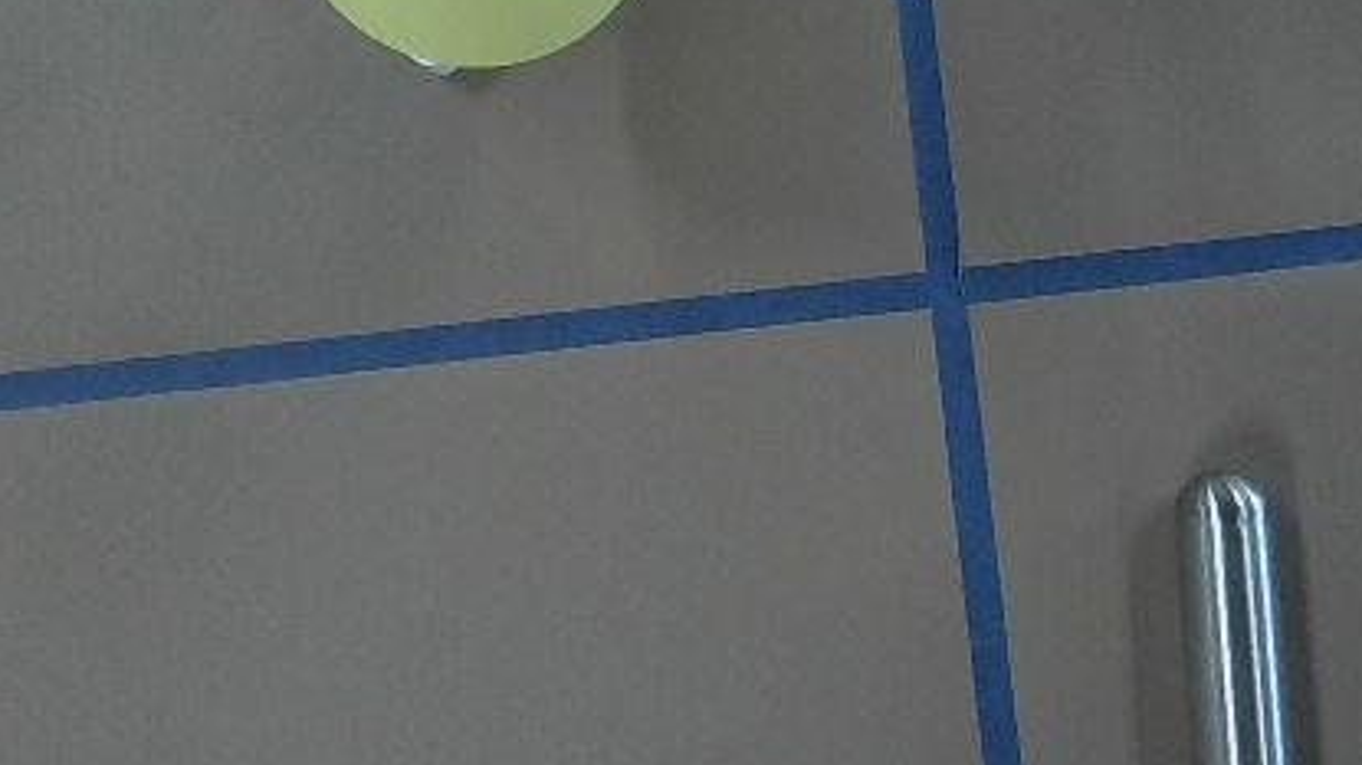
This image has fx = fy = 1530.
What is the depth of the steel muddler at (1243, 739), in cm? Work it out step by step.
Physical span ~ 2.3 cm
Endpoints: (1202, 743), (1294, 736)
Span in pixels = sqrt((1294 - 1202)**2 + (743 - 736)**2) = 92 px
Distance from the camera = focal length * physical span / span in pixels = 1530 * 2.3 / 92 = 38.2 cm
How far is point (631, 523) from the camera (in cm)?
40.1
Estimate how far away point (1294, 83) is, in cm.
41.3
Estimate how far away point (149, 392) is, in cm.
40.4
